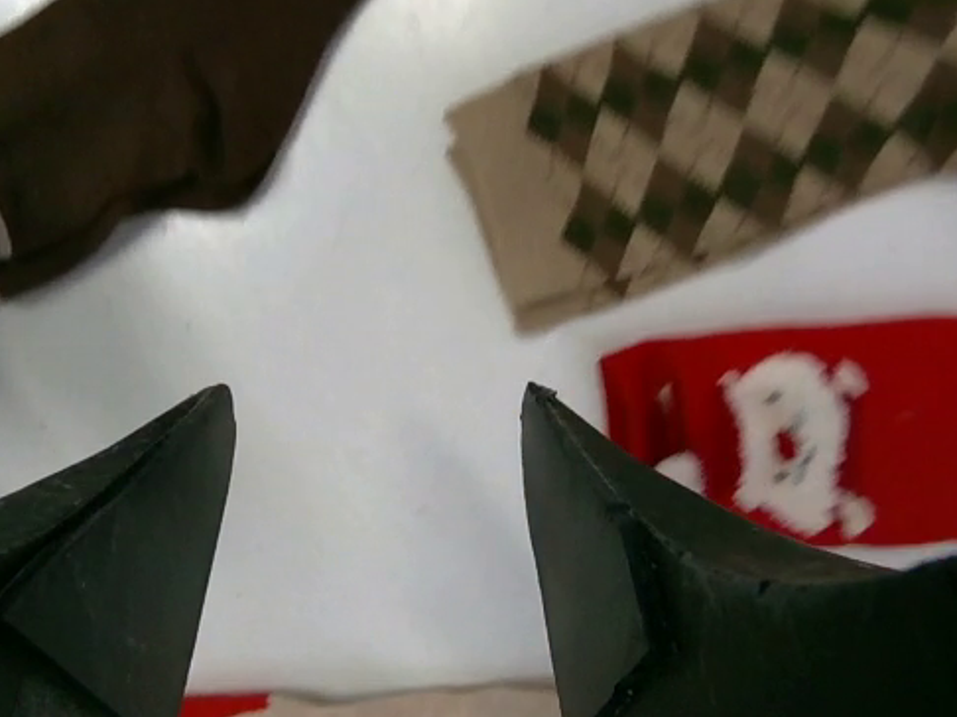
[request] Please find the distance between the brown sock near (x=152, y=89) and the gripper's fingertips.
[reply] 188 mm
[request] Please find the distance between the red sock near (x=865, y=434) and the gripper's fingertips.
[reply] 200 mm
